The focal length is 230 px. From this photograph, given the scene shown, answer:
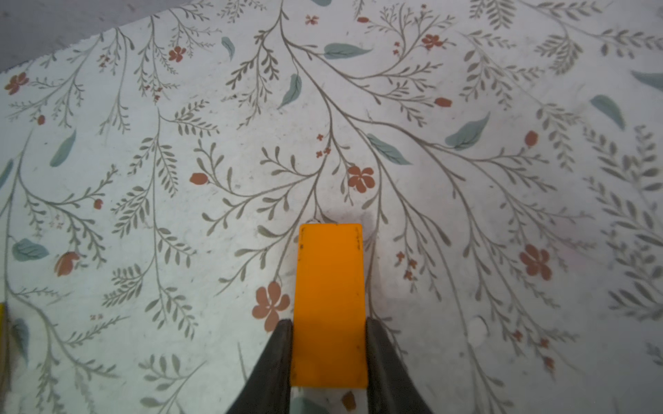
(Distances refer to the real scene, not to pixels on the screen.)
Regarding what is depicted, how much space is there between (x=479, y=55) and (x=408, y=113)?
0.210ft

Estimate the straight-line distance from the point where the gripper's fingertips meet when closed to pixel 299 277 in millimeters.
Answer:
24

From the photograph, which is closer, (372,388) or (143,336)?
(372,388)

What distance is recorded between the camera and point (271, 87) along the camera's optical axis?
0.154m

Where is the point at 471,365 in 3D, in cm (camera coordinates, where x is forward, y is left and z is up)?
(9.7, -6.0, -6.5)

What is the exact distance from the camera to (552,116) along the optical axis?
132mm

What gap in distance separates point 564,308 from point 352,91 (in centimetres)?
14.8

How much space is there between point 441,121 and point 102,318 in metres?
0.205

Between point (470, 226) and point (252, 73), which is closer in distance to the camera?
point (470, 226)

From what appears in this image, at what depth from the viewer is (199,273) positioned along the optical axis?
0.388 feet

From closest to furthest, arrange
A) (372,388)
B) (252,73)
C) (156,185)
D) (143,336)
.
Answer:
(372,388)
(143,336)
(156,185)
(252,73)

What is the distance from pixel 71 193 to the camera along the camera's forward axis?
13.9 centimetres

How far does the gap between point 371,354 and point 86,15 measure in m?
0.371

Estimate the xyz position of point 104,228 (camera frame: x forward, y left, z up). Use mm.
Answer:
(130, 127, -14)

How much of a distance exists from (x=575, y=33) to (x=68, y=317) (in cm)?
33.2

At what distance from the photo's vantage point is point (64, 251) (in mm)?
128

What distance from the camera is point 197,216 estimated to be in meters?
0.128

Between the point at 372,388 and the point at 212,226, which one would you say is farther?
the point at 212,226

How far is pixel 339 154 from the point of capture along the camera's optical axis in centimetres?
13.4

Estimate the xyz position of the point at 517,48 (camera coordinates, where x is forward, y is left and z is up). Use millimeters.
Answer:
(149, -121, 92)

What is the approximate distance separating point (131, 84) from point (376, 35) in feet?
0.580

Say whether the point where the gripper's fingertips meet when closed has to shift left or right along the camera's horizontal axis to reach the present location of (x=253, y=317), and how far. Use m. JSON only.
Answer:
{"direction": "left", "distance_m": 0.035}

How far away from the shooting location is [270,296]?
0.112 meters

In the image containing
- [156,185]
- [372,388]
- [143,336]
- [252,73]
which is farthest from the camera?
[252,73]

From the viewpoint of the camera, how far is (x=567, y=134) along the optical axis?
127 mm

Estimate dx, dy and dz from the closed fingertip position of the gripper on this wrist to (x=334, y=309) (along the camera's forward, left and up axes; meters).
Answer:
(-0.003, -0.003, 0.011)

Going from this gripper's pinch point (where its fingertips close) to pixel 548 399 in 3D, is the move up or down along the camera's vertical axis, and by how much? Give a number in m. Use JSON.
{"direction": "down", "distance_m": 0.023}
